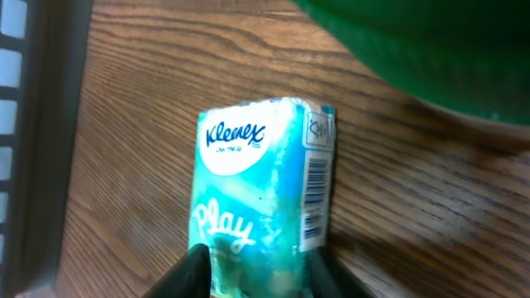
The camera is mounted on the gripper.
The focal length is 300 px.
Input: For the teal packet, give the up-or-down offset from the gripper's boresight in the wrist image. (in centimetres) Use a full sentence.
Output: In the gripper's frame, the teal packet sits relative to its pointing line, up or down, at 3.2 cm up.
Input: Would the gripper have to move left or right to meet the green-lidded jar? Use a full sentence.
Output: Horizontally, the green-lidded jar is offset from the gripper to the right.
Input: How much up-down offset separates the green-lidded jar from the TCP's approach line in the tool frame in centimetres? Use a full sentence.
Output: In tool coordinates, the vertical delta from the gripper's pointing axis to the green-lidded jar is 5.5 cm up.
